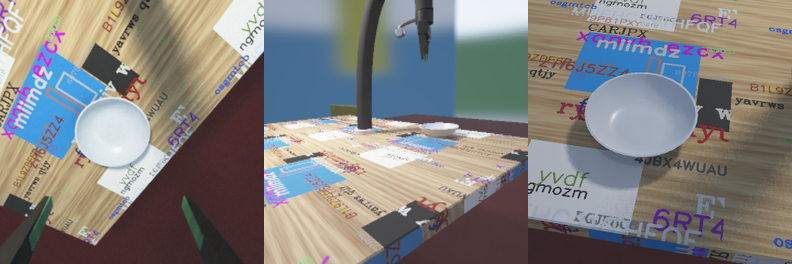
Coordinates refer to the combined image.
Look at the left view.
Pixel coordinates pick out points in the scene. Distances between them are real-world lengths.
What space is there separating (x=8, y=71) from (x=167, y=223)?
4.519 feet

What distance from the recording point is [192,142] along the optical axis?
1.11m

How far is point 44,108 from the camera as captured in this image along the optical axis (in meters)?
0.36

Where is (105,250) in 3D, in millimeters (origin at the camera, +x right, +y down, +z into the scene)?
(-204, 922, 1402)

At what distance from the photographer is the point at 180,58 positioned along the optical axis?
0.35 meters

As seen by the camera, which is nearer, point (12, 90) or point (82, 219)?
point (12, 90)

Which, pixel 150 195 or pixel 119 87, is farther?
pixel 150 195

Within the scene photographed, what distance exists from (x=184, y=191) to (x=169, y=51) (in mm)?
1102

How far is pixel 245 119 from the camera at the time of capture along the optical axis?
42.88 inches

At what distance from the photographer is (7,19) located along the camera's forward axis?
29.8 centimetres

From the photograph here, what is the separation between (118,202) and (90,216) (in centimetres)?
8.6

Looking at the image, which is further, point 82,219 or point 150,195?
point 150,195

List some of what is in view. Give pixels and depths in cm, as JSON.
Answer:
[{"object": "bowl", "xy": [112, 131], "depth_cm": 38.6}]

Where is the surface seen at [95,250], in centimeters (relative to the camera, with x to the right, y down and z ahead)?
(-28.5, 91.9, 139.3)

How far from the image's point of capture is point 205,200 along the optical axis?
4.250ft

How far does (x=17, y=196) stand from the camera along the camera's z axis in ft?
1.41

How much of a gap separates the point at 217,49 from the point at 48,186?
46.9cm

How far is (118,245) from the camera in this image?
139.2 cm
